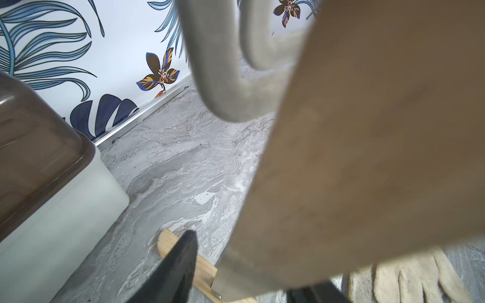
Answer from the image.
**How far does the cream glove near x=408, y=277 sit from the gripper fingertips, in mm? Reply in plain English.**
Measured from the fingertips, the cream glove near x=408, y=277 is 333 millimeters away.

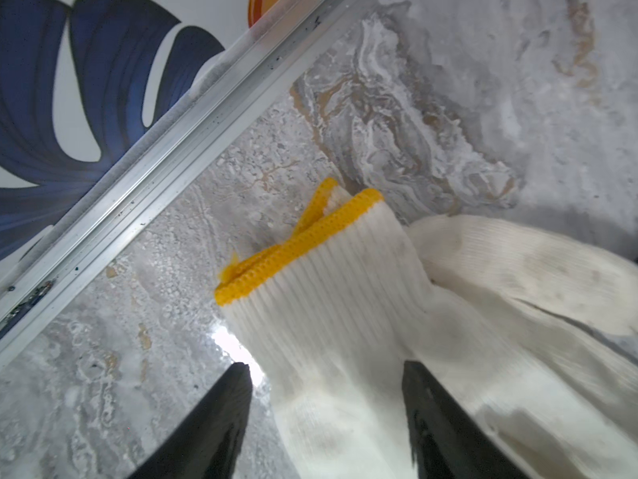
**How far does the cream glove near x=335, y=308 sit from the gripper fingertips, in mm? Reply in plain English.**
Measured from the fingertips, the cream glove near x=335, y=308 is 23 millimeters away.

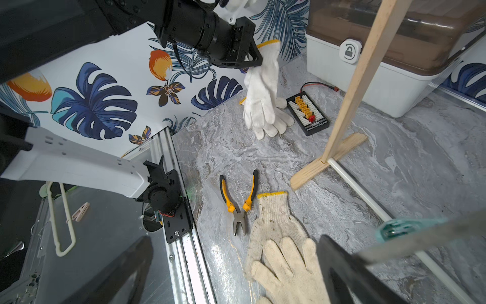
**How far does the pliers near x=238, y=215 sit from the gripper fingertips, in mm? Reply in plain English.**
Measured from the fingertips, the pliers near x=238, y=215 is 341 millimeters away.

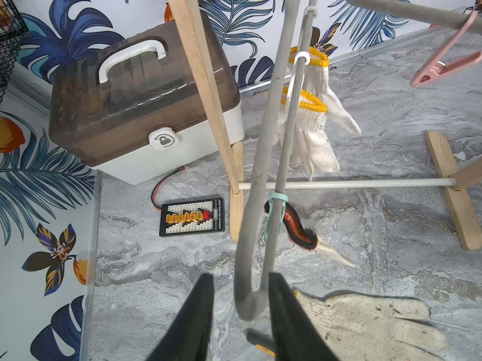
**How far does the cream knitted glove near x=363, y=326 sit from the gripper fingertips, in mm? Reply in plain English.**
Measured from the fingertips, the cream knitted glove near x=363, y=326 is 370 millimeters away.

